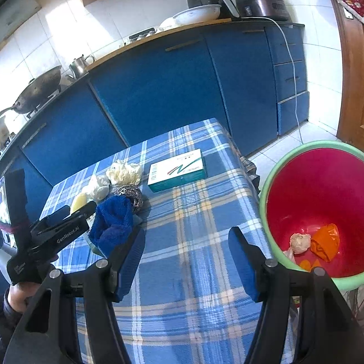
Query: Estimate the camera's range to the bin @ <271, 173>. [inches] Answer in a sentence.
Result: Seen from the camera, the bin @ <271, 173> lies at a depth of 10.0 in.
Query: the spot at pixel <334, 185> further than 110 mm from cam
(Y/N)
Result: Y.
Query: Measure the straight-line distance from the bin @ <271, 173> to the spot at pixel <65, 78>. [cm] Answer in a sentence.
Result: The straight-line distance between the bin @ <271, 173> and the spot at pixel <65, 78> is 114.3 cm.
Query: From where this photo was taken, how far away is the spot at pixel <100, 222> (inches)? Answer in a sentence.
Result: Seen from the camera, the spot at pixel <100, 222> lies at a depth of 7.4 in.
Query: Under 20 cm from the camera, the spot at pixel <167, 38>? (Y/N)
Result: N.
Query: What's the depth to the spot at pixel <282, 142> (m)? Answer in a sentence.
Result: The spot at pixel <282, 142> has a depth from the camera of 0.997 m.
